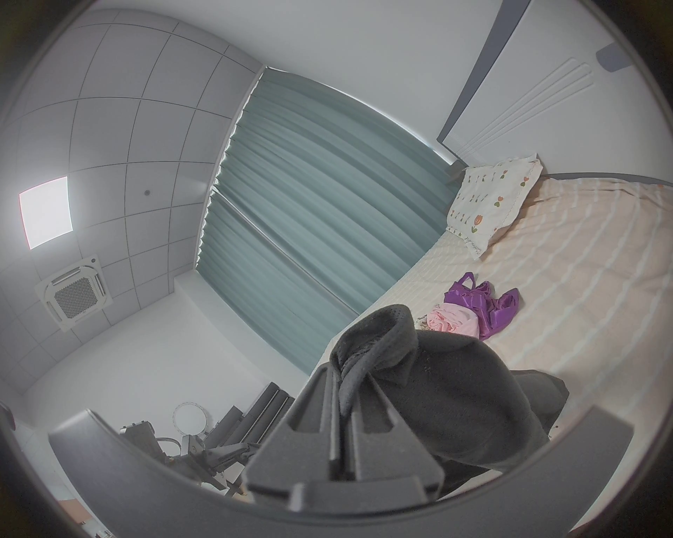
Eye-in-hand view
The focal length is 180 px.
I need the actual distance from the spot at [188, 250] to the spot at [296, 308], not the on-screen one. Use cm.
Roughly 208.8 cm
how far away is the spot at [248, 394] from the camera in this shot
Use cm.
Roughly 226.2 cm
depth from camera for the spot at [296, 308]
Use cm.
Roughly 233.2 cm
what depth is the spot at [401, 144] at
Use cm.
Roughly 131.2 cm
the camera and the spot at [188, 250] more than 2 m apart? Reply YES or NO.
YES
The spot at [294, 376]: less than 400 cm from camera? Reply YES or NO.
YES
